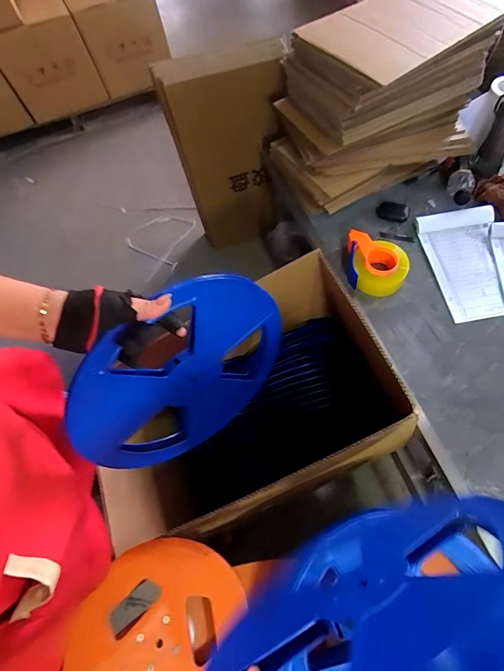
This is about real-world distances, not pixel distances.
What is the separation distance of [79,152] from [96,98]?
33.3 centimetres

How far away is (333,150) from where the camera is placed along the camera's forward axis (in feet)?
2.800

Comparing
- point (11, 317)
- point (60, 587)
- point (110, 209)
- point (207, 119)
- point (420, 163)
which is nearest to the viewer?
point (11, 317)

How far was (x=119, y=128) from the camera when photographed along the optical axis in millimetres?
2042

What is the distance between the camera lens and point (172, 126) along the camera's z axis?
1.118 metres

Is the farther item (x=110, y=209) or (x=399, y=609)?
(x=110, y=209)

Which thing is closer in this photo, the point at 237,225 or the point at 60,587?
the point at 60,587

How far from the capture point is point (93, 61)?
1742 millimetres

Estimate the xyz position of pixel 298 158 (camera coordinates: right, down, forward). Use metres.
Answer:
(0.136, -0.495, 1.016)

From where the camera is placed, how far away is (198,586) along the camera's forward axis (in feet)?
1.936

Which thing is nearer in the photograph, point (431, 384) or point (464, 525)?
point (464, 525)

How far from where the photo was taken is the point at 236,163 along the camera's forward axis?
1210mm

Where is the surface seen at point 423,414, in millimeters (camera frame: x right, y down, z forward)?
(358, 163, 724)

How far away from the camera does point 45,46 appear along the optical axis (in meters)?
1.641

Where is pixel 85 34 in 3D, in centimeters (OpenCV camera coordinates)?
(-70.6, -130.6, 169.1)

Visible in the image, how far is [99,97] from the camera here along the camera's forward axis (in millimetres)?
1821

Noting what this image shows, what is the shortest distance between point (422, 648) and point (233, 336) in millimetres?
398

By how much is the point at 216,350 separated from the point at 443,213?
786 mm

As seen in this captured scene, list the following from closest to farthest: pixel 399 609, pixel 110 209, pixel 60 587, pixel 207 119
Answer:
1. pixel 399 609
2. pixel 60 587
3. pixel 207 119
4. pixel 110 209

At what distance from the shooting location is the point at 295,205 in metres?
1.092

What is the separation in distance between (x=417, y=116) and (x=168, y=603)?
3.808 feet

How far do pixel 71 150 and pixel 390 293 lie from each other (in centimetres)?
188.2

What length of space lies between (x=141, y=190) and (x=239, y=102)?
46.35 inches
